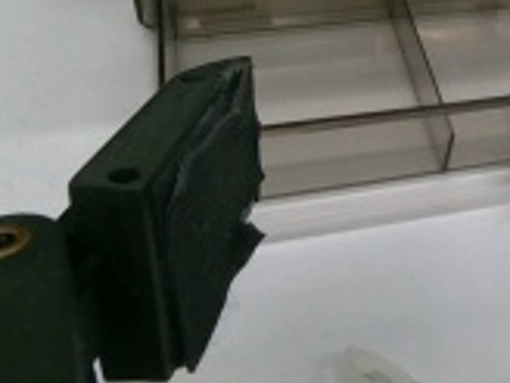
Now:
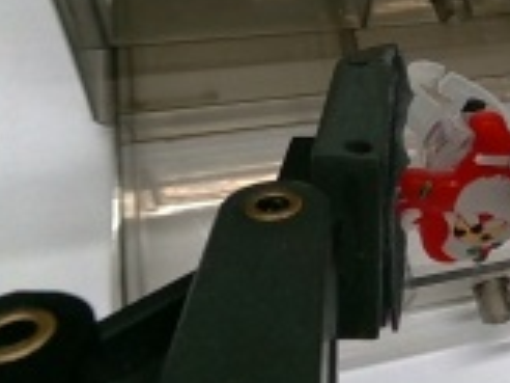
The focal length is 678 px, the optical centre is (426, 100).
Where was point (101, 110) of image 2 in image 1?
[145, 3]
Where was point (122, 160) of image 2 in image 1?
[164, 56]
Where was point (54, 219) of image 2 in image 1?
[99, 102]
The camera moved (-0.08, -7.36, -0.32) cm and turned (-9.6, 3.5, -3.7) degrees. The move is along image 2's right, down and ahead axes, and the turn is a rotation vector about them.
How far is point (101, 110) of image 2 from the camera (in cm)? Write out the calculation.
Same point in image 1: (145, 3)
Lens distortion: small
Corrected for the turn = (145, 3) rotated by (9.6, -3.5, 3.7) degrees = (93, -142)
Disparity in y = -142 − 110 = -252 px
Pixels from centre = -142 − 100 = -242 px
Depth = (focal length × move down − pixels from centre × move ahead) ÷ disparity = (678 × (-7.36) − (-242) × (-0.32)) ÷ (-252) = (-4990.08 − 77.44) ÷ (-252) = -5067.52 ÷ (-252) = 20.1 cm
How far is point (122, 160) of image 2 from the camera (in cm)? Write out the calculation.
Same point in image 1: (164, 56)
Lens distortion: small
Corrected for the turn = (164, 56) rotated by (9.6, -3.5, 3.7) degrees = (114, -83)
Disparity in y = -83 − 160 = -243 px
Pixels from centre = -83 − 100 = -183 px
Depth = (focal length × move down − pixels from centre × move ahead) ÷ disparity = (678 × (-7.36) − (-183) × (-0.32)) ÷ (-243) = (-4990.08 − 58.56) ÷ (-243) = -5048.64 ÷ (-243) = 20.8 cm
